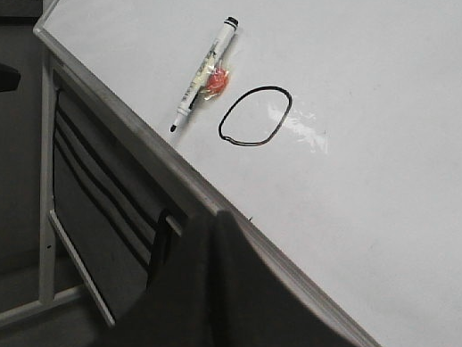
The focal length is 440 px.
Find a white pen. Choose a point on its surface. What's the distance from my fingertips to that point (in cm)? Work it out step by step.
Where the fingertips would meet: pixel (215, 246), depth ≈ 11.7 cm
White pen: pixel (220, 44), depth ≈ 47.5 cm
Ahead = object depth - fingertip depth = 47.5 - 11.7 = 35.8 cm
Right of the fingertips ≈ 0.8 cm
Down from the fingertips ≈ -12.3 cm
Straight-line distance = √(ahead² + right² + down²) = √(35.8² + 0.8² + (-12.3)²) = 37.9 cm
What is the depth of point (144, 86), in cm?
54.8
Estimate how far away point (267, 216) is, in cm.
38.1
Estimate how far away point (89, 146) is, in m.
0.730
